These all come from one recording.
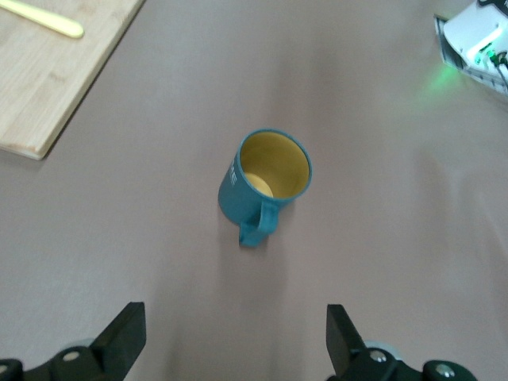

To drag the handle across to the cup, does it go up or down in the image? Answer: up
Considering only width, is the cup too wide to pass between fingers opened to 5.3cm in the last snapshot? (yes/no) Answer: yes
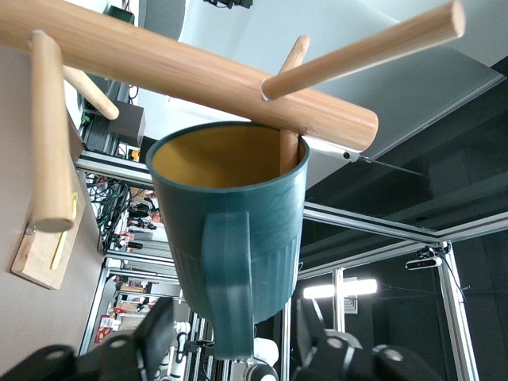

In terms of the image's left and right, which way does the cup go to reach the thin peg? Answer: right
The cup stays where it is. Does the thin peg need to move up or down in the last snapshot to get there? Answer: down
